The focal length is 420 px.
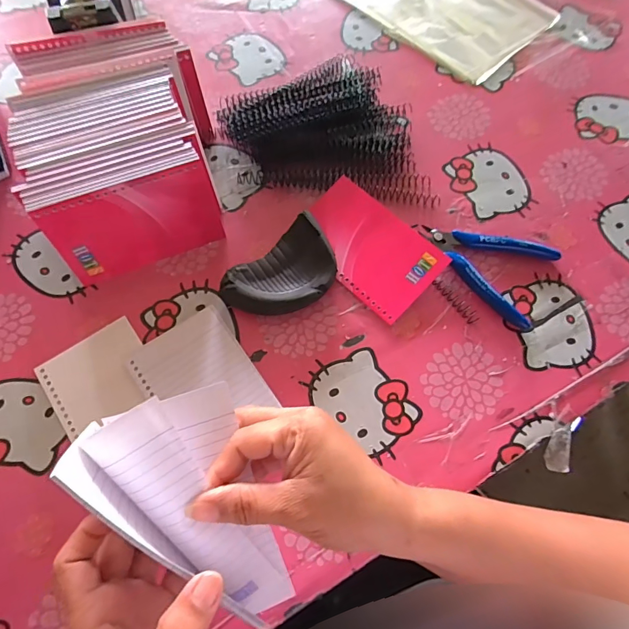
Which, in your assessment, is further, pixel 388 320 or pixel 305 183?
pixel 305 183

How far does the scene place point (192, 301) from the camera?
36.5cm

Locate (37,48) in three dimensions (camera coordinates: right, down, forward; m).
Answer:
(-0.242, -0.231, 0.365)

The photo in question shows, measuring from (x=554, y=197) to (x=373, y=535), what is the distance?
1.199 ft

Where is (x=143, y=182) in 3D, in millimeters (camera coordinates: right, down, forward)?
(-132, -102, 324)

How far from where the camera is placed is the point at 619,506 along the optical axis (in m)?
1.08

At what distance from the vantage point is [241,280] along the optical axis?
0.36m

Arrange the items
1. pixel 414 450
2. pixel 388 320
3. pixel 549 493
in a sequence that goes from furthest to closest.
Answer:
1. pixel 549 493
2. pixel 388 320
3. pixel 414 450

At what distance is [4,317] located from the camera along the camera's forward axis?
355 mm

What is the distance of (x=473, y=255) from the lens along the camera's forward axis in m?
0.38

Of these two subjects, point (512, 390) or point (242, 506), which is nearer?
point (242, 506)

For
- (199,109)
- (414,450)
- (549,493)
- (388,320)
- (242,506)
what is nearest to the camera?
(242,506)

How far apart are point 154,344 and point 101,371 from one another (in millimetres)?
46

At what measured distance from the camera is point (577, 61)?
48.0 cm

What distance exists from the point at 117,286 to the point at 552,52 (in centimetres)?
53.9

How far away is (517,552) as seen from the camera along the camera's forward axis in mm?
242

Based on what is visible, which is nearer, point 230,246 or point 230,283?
point 230,283

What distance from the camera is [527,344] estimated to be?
35.7 centimetres

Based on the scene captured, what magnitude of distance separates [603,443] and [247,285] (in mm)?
1203

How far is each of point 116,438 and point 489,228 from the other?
35.6 cm

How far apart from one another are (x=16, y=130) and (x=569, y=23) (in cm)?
60.8

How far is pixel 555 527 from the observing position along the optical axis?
0.26m

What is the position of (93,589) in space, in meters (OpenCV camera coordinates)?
(-0.113, 0.141, 0.214)
